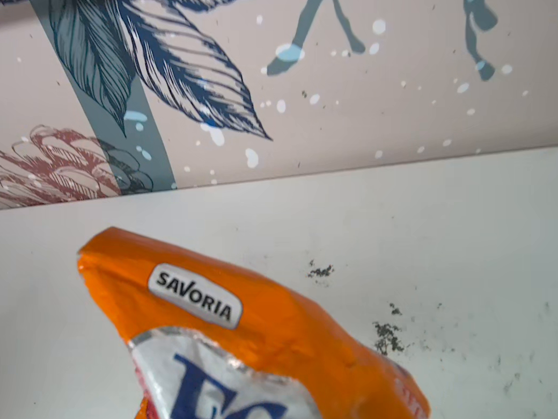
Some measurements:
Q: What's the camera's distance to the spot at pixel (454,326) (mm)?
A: 376 mm
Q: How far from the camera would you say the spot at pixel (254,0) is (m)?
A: 0.370 m
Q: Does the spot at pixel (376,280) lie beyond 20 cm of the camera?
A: yep
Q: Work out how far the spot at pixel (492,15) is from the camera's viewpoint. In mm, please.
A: 409 mm
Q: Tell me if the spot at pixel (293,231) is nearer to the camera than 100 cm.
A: yep
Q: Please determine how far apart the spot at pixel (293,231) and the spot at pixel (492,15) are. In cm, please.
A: 26.9 cm
